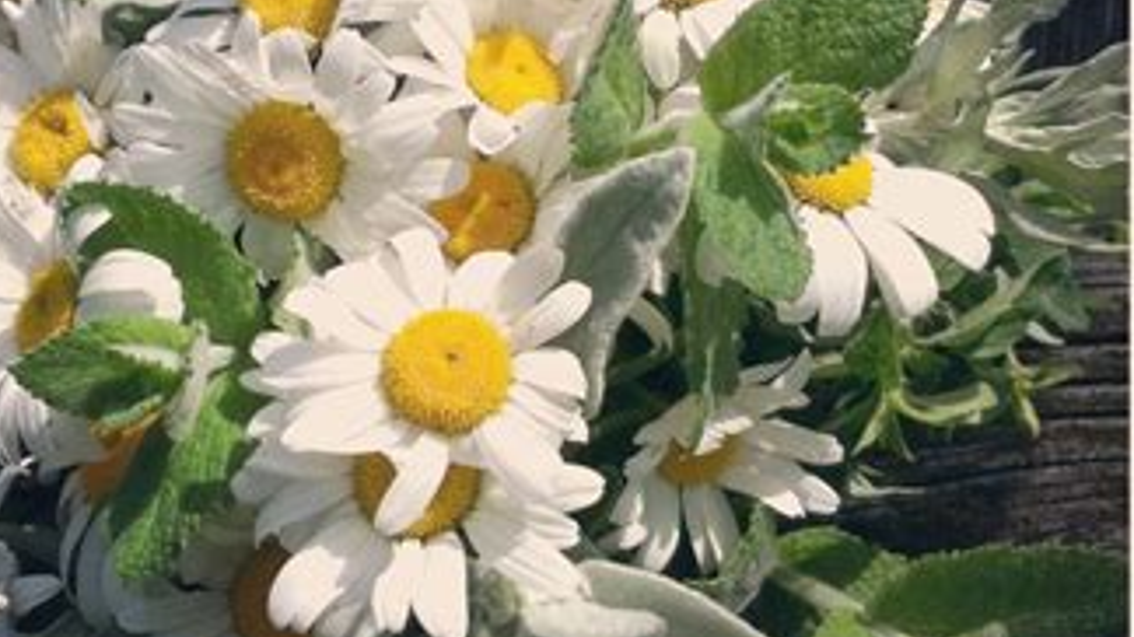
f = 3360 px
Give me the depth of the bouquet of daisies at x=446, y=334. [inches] 25.1in
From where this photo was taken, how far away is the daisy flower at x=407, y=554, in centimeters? 63.6cm
